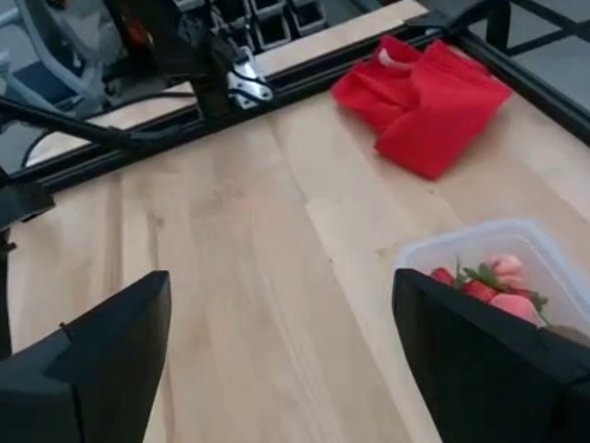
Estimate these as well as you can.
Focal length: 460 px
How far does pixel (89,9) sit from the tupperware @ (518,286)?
About 257.3 centimeters
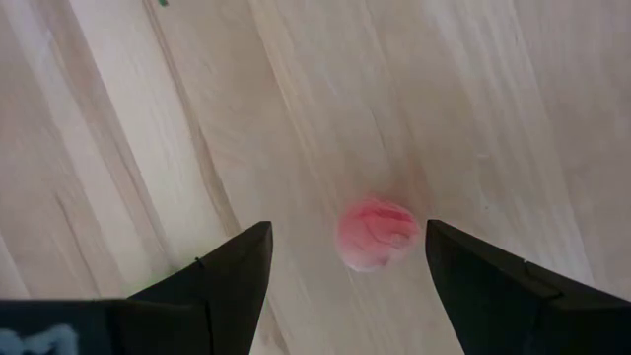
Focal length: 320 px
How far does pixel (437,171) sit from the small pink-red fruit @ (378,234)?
About 3.8 centimeters
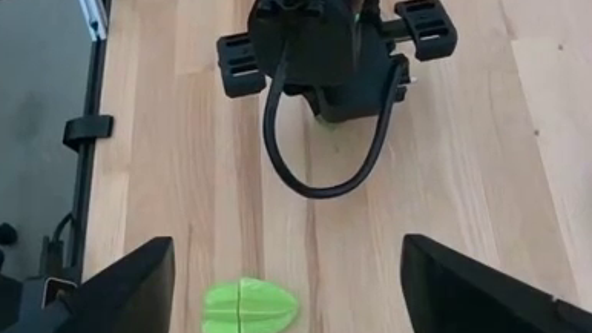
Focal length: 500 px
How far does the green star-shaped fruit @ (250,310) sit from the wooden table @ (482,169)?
About 22.3 centimeters
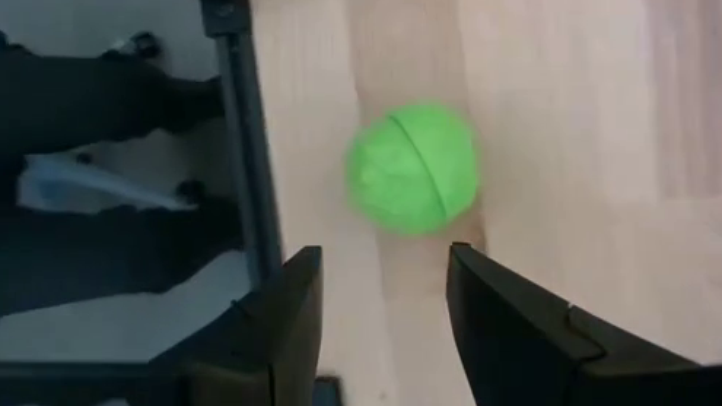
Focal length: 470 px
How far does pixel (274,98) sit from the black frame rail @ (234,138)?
About 2.9 centimeters
